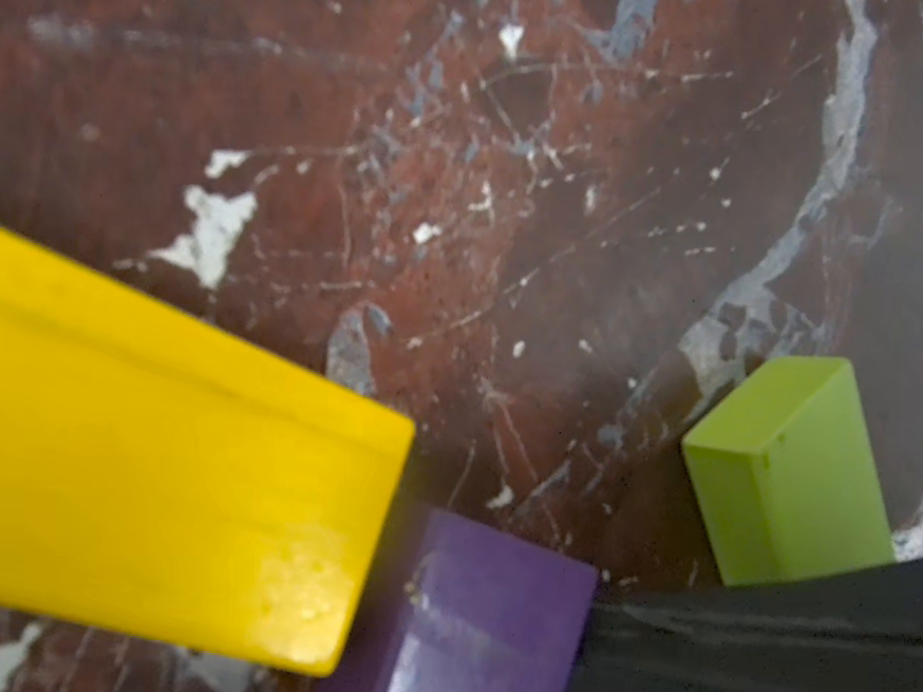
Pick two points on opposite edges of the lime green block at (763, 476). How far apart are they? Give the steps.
Real size ≈ 3.3 cm
Endpoints: (695, 492), (872, 451)
Size in pixels = √((872 − 695)² + (492 − 451)²) = 182 px
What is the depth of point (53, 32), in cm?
7.3
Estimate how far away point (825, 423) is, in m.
0.121
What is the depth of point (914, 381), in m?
0.163
